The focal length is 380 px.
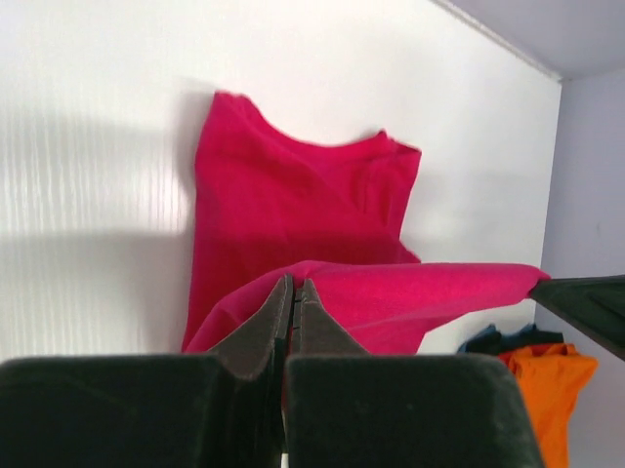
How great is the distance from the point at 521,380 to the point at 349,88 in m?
0.41

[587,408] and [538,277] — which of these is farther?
[587,408]

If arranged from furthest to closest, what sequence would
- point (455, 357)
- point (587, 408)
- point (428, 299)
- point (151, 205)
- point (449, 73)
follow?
1. point (587, 408)
2. point (449, 73)
3. point (151, 205)
4. point (428, 299)
5. point (455, 357)

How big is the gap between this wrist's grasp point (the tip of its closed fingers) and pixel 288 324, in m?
0.05

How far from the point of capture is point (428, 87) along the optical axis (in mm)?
412

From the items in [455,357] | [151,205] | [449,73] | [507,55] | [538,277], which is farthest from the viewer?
[507,55]

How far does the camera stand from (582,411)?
0.66 m

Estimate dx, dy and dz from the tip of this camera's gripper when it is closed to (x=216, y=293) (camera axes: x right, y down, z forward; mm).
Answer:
(-64, 21, 123)

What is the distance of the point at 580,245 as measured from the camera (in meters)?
0.66

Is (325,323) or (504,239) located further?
(504,239)

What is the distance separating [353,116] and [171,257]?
20.3cm

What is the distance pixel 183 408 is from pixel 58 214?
0.23 metres

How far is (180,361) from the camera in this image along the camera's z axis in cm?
3.4

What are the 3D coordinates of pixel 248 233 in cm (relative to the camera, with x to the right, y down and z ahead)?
(-5.0, -0.4, 28.5)

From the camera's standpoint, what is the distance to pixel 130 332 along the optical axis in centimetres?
24.6

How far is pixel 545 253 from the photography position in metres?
0.71

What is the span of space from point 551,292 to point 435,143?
21.5 centimetres

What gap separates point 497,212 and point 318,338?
20.95 inches

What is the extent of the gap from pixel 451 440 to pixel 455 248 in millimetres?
484

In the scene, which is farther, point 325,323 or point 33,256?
point 33,256

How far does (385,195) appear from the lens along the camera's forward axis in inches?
14.87

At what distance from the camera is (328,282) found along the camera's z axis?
0.16 m

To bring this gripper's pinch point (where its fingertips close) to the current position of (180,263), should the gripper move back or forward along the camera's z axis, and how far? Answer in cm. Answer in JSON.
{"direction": "forward", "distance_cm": 11.3}

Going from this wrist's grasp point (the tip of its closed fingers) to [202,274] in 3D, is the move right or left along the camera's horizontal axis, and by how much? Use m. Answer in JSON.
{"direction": "left", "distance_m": 0.072}

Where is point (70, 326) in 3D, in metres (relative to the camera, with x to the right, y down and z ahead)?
(-0.145, 0.052, 0.224)

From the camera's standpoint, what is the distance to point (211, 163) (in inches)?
10.23

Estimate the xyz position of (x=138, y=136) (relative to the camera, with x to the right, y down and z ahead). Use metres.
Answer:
(-0.110, -0.063, 0.237)
